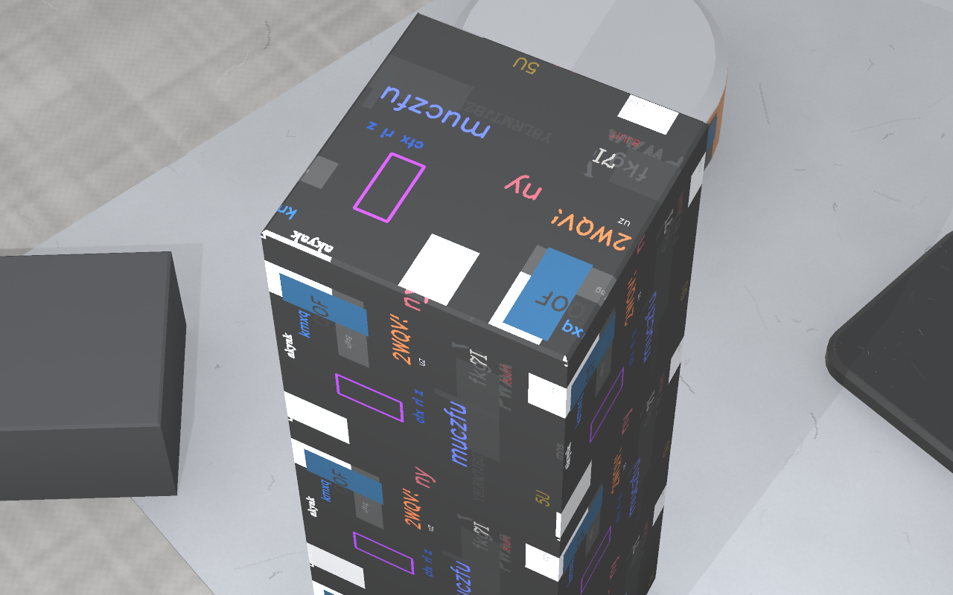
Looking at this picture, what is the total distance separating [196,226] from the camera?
682mm

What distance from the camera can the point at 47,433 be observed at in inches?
23.55

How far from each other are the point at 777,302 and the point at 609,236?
238 mm

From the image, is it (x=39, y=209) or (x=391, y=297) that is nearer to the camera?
(x=391, y=297)

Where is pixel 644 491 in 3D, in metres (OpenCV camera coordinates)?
(0.041, 0.047, 0.545)

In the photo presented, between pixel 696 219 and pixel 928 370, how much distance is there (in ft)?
0.612

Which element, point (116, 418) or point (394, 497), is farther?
point (116, 418)

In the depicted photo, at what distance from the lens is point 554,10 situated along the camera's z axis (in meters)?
0.684

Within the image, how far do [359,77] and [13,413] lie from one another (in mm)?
177

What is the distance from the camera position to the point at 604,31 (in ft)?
2.227

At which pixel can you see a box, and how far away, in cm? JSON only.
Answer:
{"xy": [485, 325], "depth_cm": 42.4}

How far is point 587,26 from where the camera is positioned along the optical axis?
0.680m

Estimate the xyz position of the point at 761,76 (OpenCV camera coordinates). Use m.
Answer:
(0.090, -0.070, 0.714)

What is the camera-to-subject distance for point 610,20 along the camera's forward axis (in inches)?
26.82

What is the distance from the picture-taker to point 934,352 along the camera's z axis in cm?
64.3

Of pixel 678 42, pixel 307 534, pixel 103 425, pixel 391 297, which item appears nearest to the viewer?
pixel 391 297

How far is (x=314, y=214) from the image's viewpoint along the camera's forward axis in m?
0.439
